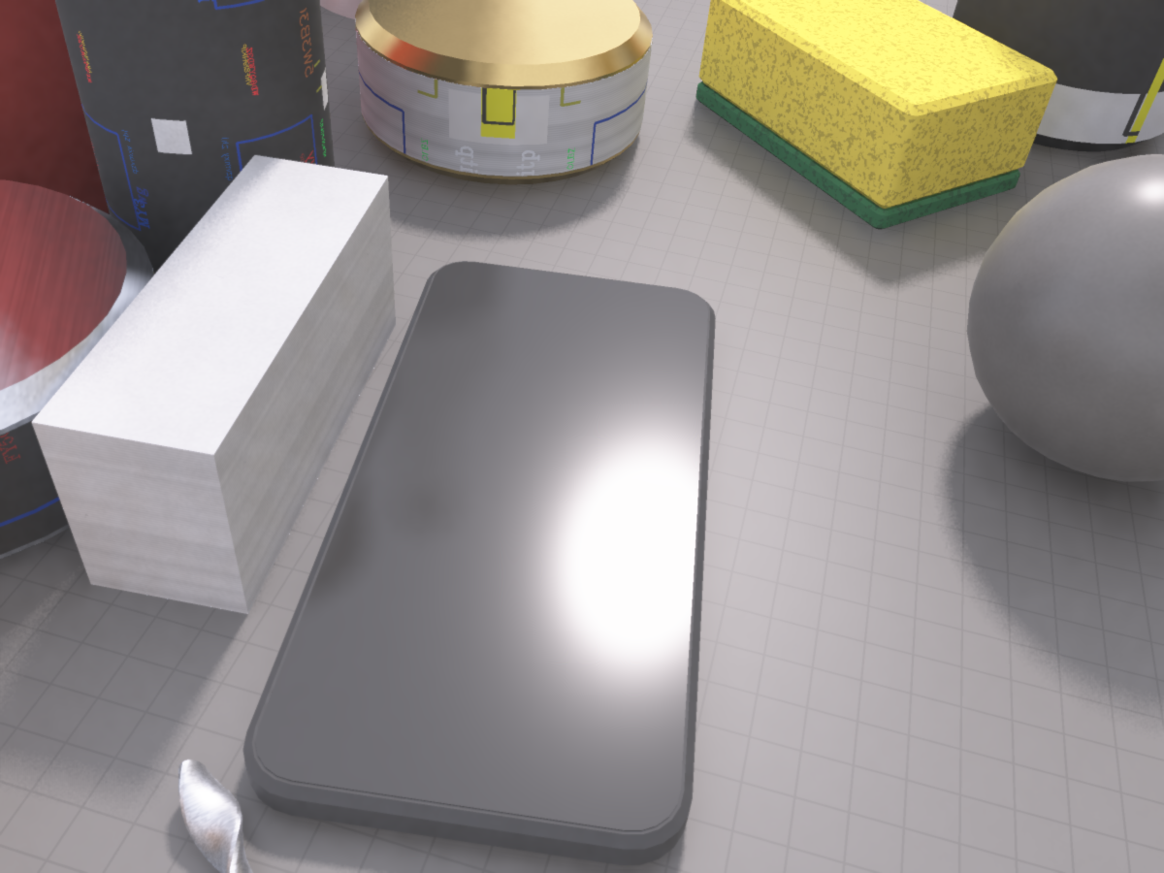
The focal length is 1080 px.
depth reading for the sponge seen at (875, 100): 28.5 centimetres
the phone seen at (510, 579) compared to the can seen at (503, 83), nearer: The phone
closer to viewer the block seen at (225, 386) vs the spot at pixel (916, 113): The block seen at (225, 386)
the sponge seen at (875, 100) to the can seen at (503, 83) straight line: 9.8 centimetres
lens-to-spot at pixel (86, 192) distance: 26.8 centimetres
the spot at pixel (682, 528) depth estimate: 20.1 centimetres
